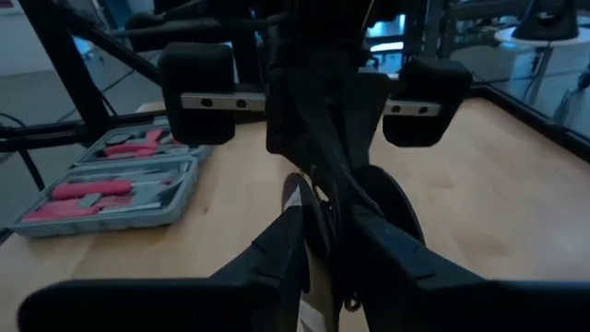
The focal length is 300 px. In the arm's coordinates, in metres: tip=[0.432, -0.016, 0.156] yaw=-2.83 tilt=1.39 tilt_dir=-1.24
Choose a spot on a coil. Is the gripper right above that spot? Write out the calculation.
Coil: pixel (323, 217)
Spot straight below the gripper: (327, 218)
Error right in the picture ≈ -0.001 m
Error up in the picture ≈ 0.000 m
Picture right, in the arm's axes = (cos(yaw), sin(yaw)) = (cos(-2.83), sin(-2.83)) = (-0.952, -0.307)
Picture up, in the arm's axes = (-sin(yaw), cos(yaw)) = (0.307, -0.952)
Move = error right × picture right + error up × picture up = -0.001 × (-0.952, -0.307) + 0.000 × (0.307, -0.952) = (0.001, 0.000) m
Target = tip + move = (0.432, -0.016) + (0.001, 0.000) = (0.433, -0.016) m
Distance to move = √(0.001² + 0.000²) = 0.001 m
Lined up (within 0.02 m)? 0.001 < 0.02, so yes
